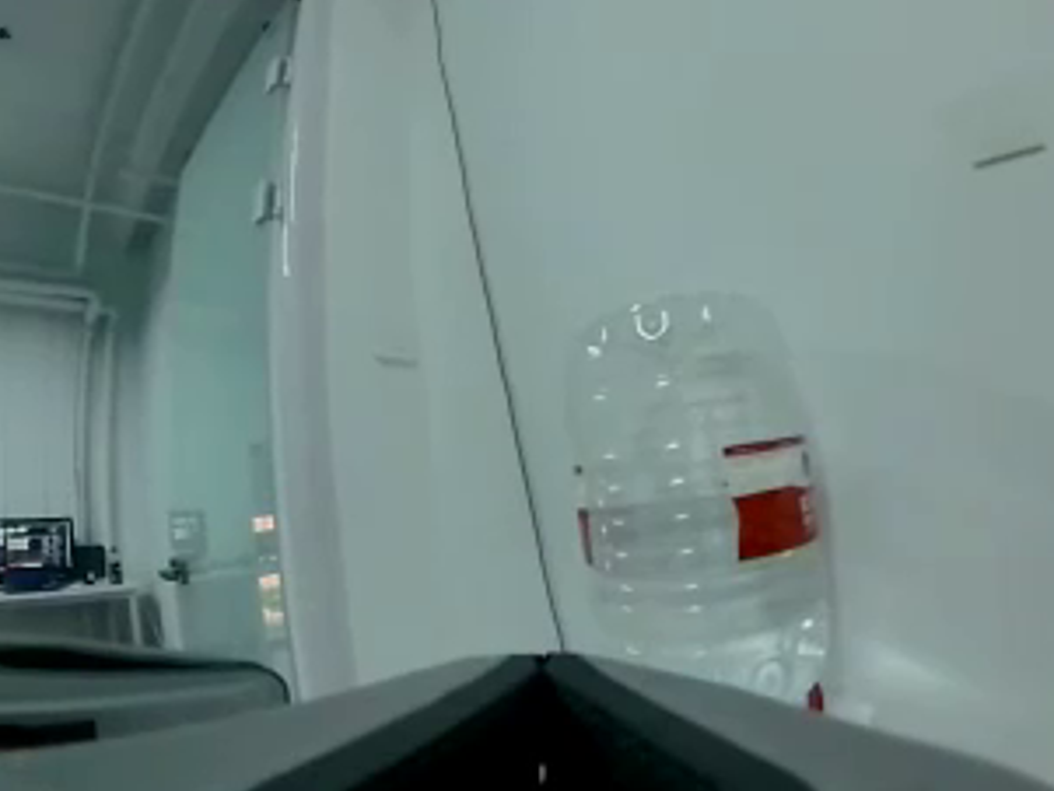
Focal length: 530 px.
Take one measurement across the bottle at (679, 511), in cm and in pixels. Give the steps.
Real size ≈ 22.7 cm
Edge pixels: (580, 526), (813, 493)
Apparent size = √((813 − 580)² + (526 − 493)²) = 235 px
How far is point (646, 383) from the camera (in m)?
0.493
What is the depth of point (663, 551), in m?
0.458
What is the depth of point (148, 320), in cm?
299.0
